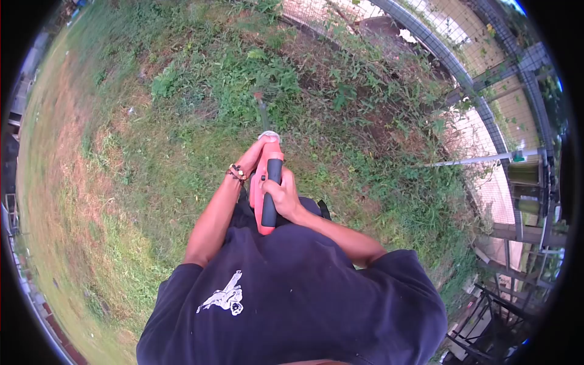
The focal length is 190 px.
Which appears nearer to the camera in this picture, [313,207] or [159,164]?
[313,207]

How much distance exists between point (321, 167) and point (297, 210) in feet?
3.259

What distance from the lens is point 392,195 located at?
133.2 centimetres

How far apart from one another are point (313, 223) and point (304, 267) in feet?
0.449

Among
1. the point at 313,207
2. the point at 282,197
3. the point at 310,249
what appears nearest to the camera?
the point at 310,249

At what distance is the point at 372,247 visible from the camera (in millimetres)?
353

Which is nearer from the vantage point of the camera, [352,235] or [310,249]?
[310,249]

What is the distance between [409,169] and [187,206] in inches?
63.59

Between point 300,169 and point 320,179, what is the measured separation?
0.527 feet

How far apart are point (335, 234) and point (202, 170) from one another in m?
1.148

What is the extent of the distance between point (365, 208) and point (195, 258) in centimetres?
132.0

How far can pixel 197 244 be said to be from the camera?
0.332 m

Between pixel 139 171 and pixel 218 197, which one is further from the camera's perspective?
pixel 139 171

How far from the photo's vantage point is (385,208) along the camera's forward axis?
1.324 metres

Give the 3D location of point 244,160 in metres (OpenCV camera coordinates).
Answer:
(-0.099, -0.038, 0.427)

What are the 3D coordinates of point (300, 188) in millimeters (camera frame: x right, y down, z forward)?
(99, 81, 1347)

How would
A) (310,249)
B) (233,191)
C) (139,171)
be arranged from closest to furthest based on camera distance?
(310,249)
(233,191)
(139,171)

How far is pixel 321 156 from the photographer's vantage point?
4.406ft

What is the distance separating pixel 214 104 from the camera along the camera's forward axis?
1.261 meters

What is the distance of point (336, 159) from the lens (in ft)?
4.431

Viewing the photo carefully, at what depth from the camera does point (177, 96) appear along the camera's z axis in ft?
3.977

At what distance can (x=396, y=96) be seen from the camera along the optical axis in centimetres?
85.4

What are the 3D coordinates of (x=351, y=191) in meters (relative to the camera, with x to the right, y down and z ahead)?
(0.480, 0.109, 1.330)
